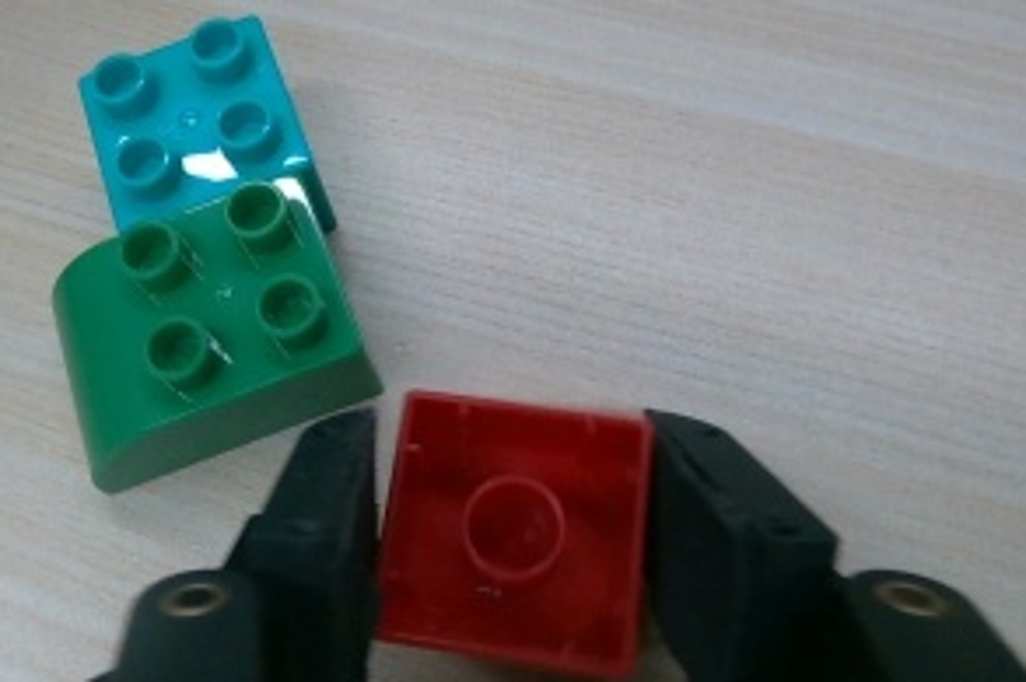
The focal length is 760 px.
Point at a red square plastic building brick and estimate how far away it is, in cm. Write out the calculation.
Position in the image: (513, 529)
Opposite edges: (385, 519), (642, 550)
Size in pixels = √((642 - 385)² + (550 - 519)²) = 259 px
True size ≈ 3.0 cm
Distance = focal length · true size / size in pixels = 760 · 3.0 / 259 = 8.8 cm
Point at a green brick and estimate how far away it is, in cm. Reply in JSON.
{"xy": [215, 354], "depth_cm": 10.4}
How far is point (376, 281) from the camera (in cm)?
13.0
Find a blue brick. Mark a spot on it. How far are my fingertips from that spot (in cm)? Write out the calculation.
Where the fingertips would meet: pixel (503, 463), depth ≈ 11.2 cm
Blue brick: pixel (190, 110), depth ≈ 11.9 cm
Forward = object depth - fingertip depth = 11.9 - 11.2 = 0.7 cm
Right of the fingertips ≈ -4.8 cm
Down from the fingertips ≈ -5.5 cm
Straight-line distance = √(forward² + right² + down²) = √(0.7² + (-4.8)² + (-5.5)²) = 7.3 cm
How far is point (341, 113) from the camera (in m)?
0.14
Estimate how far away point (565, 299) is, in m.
0.13
